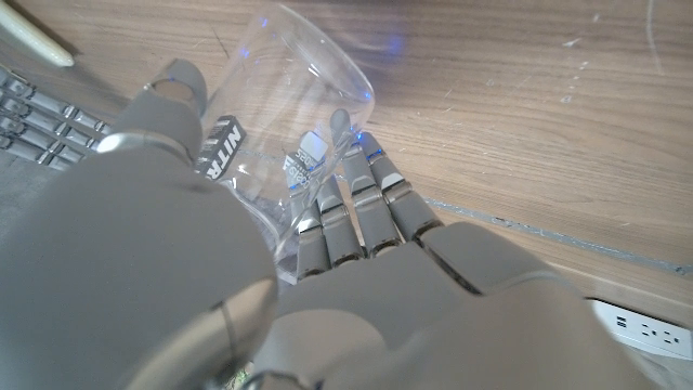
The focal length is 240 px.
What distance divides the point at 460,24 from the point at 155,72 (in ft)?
1.11

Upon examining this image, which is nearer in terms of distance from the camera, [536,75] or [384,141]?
[536,75]

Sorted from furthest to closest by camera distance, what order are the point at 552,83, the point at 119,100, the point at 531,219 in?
the point at 119,100 → the point at 531,219 → the point at 552,83

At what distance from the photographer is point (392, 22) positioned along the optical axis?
149mm

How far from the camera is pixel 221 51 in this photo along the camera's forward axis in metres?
0.23

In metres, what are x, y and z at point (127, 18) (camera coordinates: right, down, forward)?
(-0.205, -0.160, 0.232)

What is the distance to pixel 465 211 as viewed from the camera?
1.052 ft

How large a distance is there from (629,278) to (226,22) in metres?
0.54

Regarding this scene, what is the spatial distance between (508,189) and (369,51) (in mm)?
191

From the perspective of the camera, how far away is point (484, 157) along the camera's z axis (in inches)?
8.74

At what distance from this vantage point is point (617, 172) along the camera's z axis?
0.19 m

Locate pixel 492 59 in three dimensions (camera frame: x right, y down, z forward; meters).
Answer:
(0.091, -0.079, 0.146)

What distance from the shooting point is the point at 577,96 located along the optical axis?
148 millimetres

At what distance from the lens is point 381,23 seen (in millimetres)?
152

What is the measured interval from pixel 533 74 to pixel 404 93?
0.08 metres

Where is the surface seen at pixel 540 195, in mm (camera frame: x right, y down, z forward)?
(198, -5, 240)

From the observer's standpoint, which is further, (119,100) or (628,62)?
(119,100)

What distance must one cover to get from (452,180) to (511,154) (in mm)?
69

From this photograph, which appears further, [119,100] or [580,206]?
[119,100]

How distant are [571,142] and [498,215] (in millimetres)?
137

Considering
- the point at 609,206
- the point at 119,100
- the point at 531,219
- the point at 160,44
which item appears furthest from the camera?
the point at 119,100

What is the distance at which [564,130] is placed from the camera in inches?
6.71

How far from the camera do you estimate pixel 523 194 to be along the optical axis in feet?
0.81
